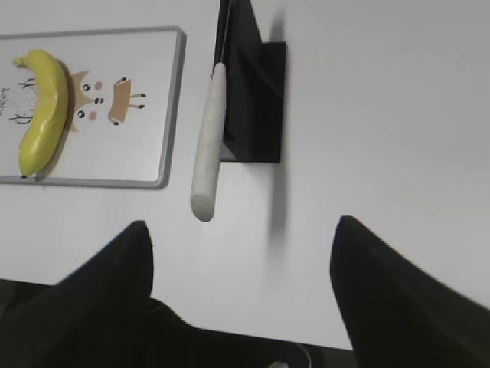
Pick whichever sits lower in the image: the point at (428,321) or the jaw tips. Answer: the point at (428,321)
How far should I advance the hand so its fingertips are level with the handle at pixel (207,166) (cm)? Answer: approx. 15.9 centimeters
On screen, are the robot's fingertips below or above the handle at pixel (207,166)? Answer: below
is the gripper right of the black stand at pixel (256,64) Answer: nope
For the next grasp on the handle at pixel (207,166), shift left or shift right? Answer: left
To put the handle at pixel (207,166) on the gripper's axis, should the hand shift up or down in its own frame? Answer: down
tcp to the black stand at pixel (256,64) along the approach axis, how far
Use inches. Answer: approx. 11.4 inches
